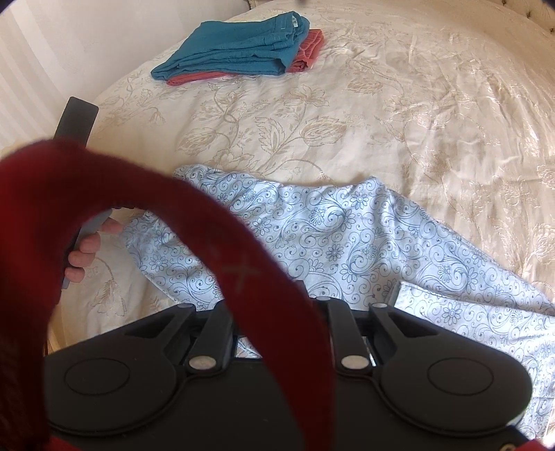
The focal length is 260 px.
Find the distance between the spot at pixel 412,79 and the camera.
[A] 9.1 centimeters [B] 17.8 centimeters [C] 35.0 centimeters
C

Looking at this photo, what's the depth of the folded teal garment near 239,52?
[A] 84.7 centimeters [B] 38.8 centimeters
B

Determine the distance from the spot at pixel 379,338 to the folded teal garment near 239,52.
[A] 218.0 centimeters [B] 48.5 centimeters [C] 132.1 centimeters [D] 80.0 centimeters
B

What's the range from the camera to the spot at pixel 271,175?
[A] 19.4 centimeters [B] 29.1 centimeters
B

